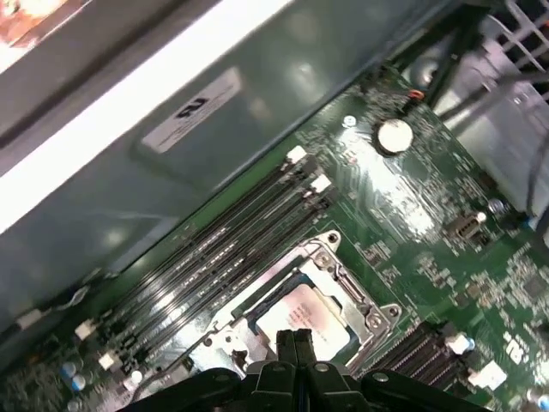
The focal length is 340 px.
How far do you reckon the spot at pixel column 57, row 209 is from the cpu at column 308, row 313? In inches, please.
5.6
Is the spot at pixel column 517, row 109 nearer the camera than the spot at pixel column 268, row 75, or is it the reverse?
spot at pixel column 268, row 75
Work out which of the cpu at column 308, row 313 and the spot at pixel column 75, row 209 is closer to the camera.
spot at pixel column 75, row 209
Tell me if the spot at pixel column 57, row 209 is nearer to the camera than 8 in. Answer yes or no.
yes
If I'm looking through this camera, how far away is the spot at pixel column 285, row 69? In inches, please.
4.4
